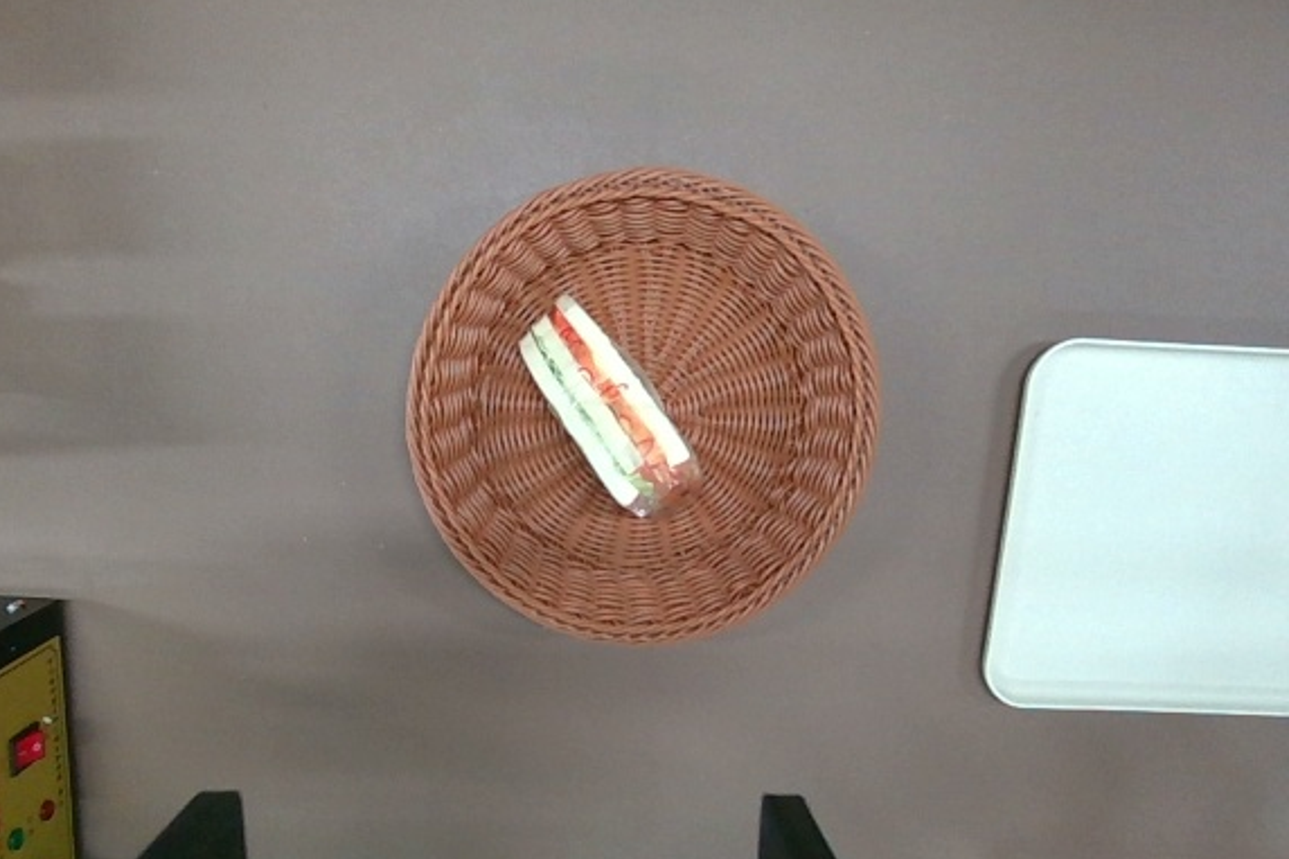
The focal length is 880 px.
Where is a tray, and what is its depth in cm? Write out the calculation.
Location: (1154, 530)
Edge pixels: (1134, 712), (1145, 344)
Apparent span = √((1145 - 1134)² + (712 - 344)²) = 368 px
Physical span ≈ 26.8 cm
Depth = focal length × physical span / apparent span = 880 × 26.8 / 368 = 64.1 cm
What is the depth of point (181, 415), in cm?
59.1
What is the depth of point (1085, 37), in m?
0.556
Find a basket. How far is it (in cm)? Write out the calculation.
Location: (762, 424)
Edge pixels: (642, 170), (642, 643)
Apparent span = 643 - 170 = 473 px
Physical span ≈ 29.2 cm
Depth = focal length × physical span / apparent span = 880 × 29.2 / 473 = 54.3 cm
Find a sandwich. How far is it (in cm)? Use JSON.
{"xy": [609, 402], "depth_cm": 50.1}
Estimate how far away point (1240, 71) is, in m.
0.562
